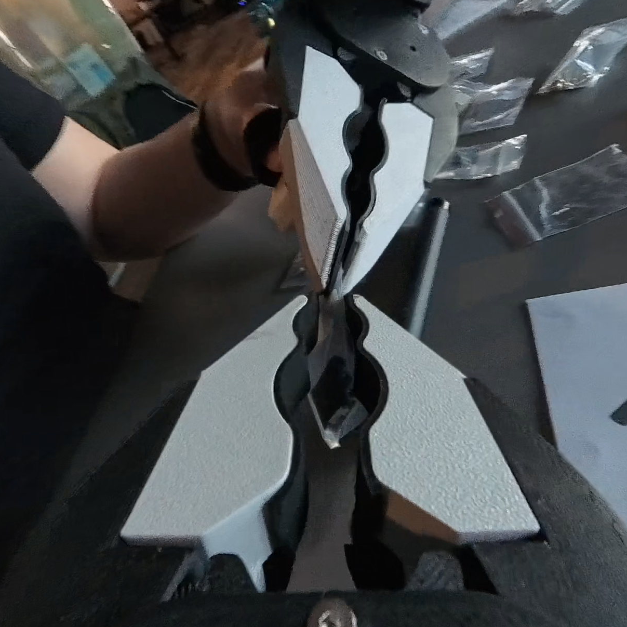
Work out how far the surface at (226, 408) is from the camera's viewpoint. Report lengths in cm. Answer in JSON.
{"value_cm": 8.8}
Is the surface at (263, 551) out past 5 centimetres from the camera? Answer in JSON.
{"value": true}
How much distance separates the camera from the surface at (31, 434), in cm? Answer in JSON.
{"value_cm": 25.9}
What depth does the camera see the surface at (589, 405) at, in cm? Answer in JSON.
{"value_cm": 15.2}
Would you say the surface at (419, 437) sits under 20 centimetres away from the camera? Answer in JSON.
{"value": true}
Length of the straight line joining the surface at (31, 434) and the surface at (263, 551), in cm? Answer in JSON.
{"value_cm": 24.9}
